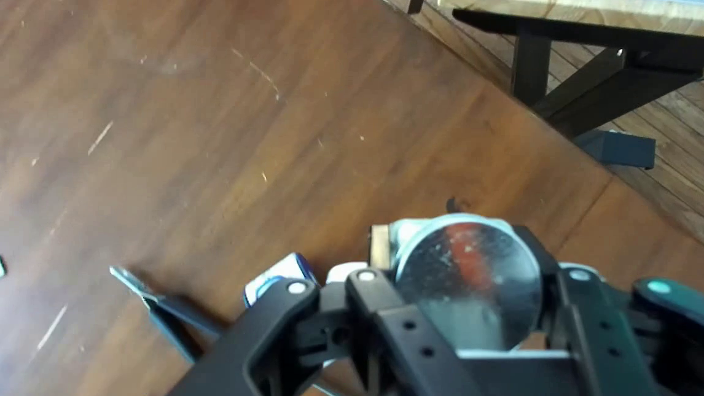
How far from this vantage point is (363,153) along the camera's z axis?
0.419 metres

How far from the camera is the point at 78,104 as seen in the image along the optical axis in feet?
1.426

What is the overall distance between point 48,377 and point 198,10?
0.365 metres

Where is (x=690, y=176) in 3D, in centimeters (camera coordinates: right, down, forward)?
(92.2, -5.9, 120.2)

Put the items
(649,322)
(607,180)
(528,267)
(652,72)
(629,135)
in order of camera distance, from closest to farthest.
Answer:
(649,322) < (528,267) < (607,180) < (652,72) < (629,135)

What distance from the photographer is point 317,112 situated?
0.424 m

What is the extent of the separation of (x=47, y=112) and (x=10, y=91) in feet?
0.137

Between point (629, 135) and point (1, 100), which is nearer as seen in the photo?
point (1, 100)

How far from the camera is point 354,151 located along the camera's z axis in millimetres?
420

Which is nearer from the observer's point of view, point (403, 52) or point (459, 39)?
point (403, 52)

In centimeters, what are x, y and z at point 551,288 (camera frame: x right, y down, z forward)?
(5.9, 2.7, 13.1)

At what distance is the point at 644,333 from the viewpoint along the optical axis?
0.112 meters

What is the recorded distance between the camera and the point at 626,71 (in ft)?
1.843

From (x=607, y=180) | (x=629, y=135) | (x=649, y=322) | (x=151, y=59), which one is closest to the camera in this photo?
(x=649, y=322)

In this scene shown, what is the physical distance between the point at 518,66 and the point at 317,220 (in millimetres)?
850

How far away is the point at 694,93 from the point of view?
122.8cm

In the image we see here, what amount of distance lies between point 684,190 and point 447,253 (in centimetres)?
137.6

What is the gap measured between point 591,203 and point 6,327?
54.6 cm

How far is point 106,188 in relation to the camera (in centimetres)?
42.7

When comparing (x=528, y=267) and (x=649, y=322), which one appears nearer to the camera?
(x=649, y=322)

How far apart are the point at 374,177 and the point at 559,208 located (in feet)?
0.565

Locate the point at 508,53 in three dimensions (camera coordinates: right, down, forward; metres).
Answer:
(0.410, -0.379, 1.176)

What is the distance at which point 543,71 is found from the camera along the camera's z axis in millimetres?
1062
